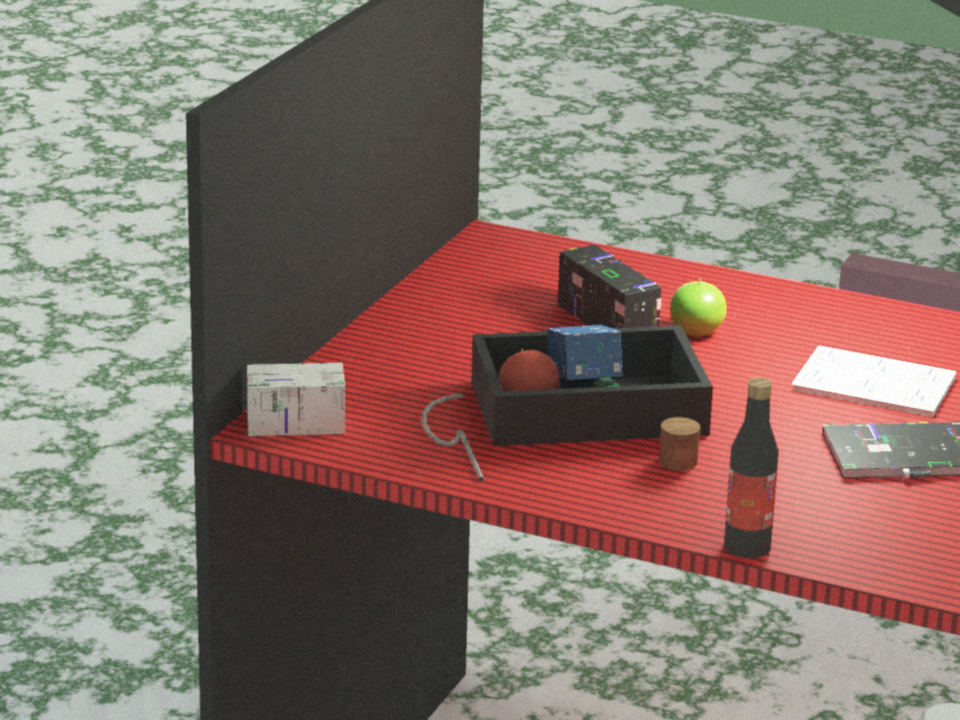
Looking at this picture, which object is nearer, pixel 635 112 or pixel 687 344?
pixel 687 344

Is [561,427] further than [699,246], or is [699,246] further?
[699,246]

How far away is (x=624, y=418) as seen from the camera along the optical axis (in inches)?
141.64

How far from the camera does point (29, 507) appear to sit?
205.09 inches

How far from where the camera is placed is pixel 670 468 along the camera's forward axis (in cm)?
353.6

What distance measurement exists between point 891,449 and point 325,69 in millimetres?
937

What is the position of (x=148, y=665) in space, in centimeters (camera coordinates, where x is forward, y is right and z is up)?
(469.6, -58.6, -54.0)

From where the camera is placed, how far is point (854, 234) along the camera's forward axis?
658.5 centimetres

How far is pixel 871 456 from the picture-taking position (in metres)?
3.555

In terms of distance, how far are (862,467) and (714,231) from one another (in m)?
3.090

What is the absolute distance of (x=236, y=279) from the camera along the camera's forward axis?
11.680 feet

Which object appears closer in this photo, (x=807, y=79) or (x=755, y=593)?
(x=755, y=593)

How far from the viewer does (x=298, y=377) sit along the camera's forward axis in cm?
359.4

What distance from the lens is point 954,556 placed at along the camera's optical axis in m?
3.342

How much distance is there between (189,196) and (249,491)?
0.499 metres

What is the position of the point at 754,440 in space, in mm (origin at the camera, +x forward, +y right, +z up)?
(3263, 337, -99)

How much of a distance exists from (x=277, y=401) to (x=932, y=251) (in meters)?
3.249
